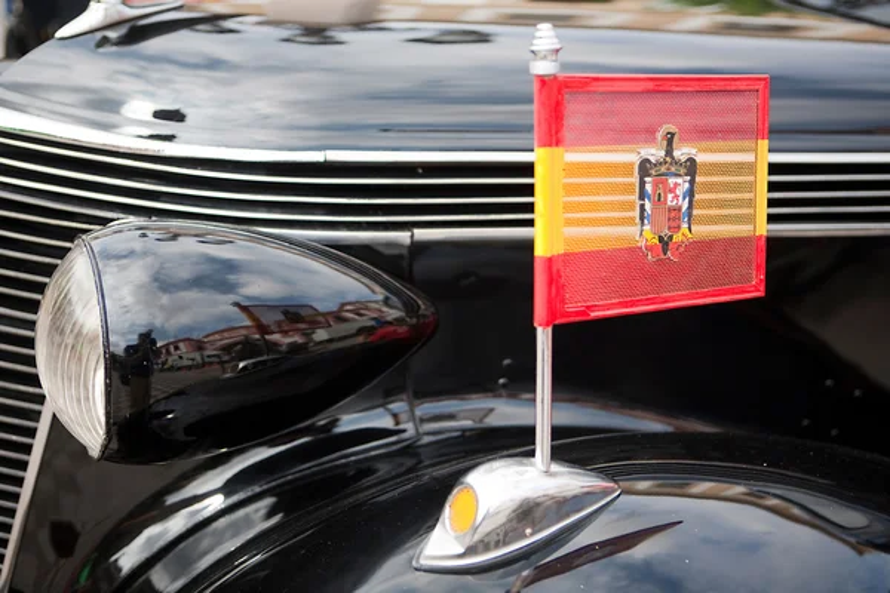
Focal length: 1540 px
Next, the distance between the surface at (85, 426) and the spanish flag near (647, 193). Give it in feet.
roughly 1.8 feet
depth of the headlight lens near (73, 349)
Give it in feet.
roughly 4.7 feet
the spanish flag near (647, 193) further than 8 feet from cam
nope
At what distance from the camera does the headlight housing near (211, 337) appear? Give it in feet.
roughly 4.8 feet
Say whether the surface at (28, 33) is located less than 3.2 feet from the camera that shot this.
nope
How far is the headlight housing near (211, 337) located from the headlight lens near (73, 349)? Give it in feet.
roughly 0.4 feet
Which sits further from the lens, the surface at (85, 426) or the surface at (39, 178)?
the surface at (39, 178)
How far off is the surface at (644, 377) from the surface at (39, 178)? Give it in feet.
roughly 2.3 feet
